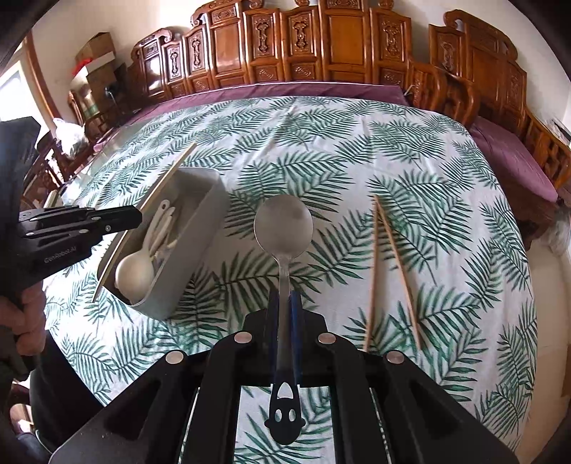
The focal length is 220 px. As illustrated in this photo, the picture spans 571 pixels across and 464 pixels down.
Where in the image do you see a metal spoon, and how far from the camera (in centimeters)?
(284, 225), 15.5 centimeters

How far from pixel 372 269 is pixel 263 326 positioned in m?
0.17

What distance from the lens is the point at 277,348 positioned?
7.9cm

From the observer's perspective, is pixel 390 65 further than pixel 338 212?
Yes

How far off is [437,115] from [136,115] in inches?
74.15

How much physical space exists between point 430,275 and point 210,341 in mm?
257

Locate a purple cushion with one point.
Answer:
(514, 168)

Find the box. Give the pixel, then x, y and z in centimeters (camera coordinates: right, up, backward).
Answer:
[200,228], at (-10.1, 1.4, -25.1)

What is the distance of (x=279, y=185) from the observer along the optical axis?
0.32 m

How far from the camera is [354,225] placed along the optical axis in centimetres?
26.6

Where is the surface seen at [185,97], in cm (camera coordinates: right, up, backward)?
(-66.5, 96.6, -114.2)

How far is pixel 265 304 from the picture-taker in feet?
0.74

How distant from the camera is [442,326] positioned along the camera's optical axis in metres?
0.18

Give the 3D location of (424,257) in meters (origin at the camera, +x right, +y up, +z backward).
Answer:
(0.170, -0.020, -0.227)

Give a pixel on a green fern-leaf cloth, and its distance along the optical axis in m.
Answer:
[321,150], 0.362 m

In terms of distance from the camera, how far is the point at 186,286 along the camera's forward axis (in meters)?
0.25

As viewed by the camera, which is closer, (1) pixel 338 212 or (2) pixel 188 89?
(1) pixel 338 212

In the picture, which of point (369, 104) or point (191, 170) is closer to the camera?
point (191, 170)

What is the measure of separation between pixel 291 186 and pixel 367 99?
73.7 centimetres

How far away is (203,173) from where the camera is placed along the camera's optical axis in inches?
11.63

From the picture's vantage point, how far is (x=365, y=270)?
0.23m
